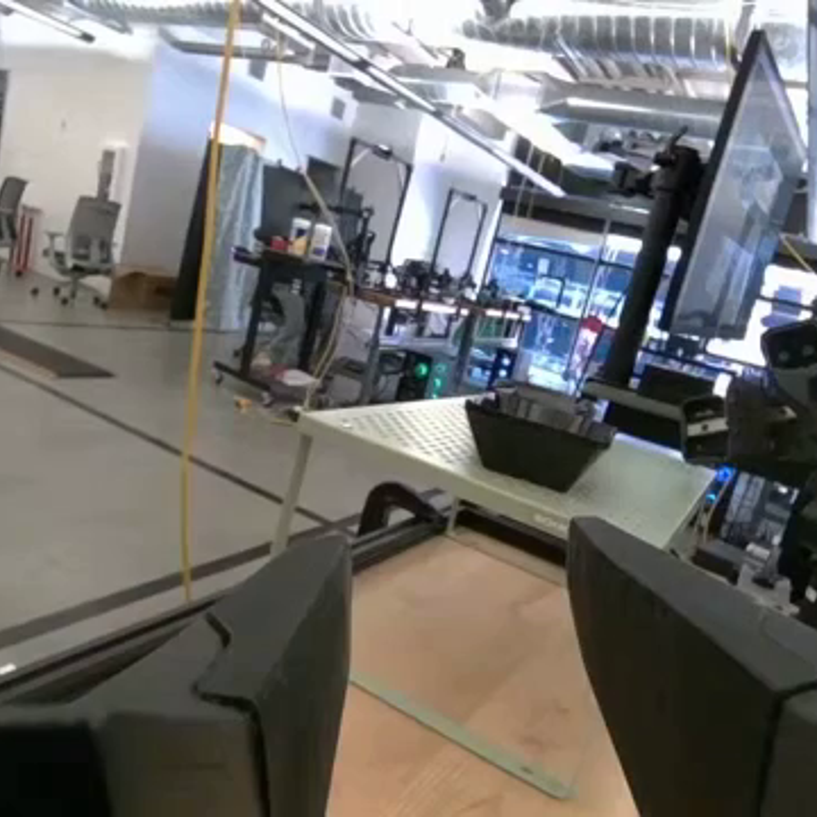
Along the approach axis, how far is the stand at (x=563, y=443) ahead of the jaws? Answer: About 0.300 m
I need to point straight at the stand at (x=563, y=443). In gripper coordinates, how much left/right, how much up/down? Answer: 0.093 m to the right; 0.105 m down
